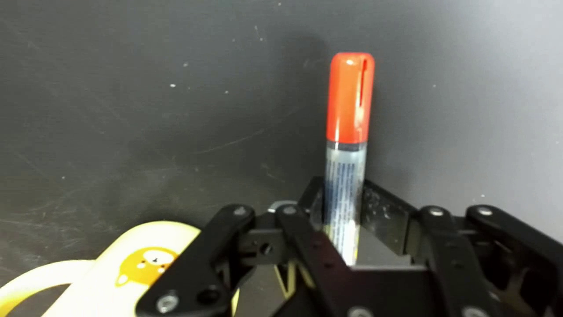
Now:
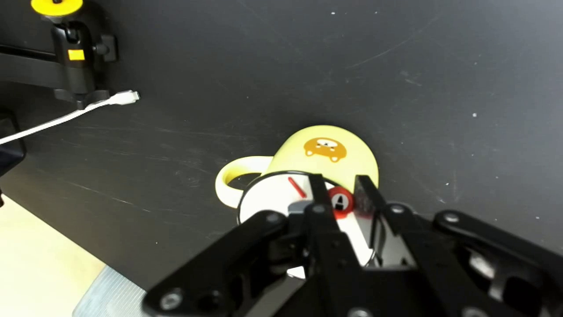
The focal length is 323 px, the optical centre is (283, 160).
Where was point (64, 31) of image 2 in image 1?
out of view
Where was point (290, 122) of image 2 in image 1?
[125, 213]
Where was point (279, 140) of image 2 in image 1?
[111, 234]
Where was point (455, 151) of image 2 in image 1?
hidden
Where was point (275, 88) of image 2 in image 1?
[101, 169]
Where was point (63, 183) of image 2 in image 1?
out of view
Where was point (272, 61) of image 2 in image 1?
[94, 136]
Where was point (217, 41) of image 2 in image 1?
[13, 101]
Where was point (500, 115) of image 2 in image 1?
hidden
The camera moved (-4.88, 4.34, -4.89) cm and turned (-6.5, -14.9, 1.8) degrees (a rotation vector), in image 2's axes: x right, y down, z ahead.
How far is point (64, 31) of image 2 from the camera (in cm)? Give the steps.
Match in image 1: out of view, so can't triangulate
Depth by eye ≈ 25.2 cm
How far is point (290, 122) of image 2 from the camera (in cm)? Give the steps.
Match in image 1: (125, 213)
Lens distortion: small
Without the rotation = (125, 213) rotated by (6.5, 14.9, -1.8) degrees = (221, 176)
Shift in x = 221 - 290 = -69 px
Pixels from centre = 221 - 283 = -62 px
Depth = (focal length · move right - pixels from centre · move ahead) / shift = (323 · (-4.88) - (-62) · (-4.89)) / (-69) = (-1576.24 - 303.18) / (-69) = -1879.42 / (-69) = 27.2 cm
